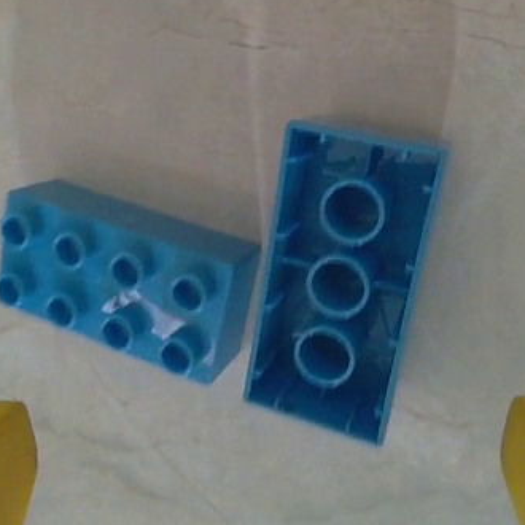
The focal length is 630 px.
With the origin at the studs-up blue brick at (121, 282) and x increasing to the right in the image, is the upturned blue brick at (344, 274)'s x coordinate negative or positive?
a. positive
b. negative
a
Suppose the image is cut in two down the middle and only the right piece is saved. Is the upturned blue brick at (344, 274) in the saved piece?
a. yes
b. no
a
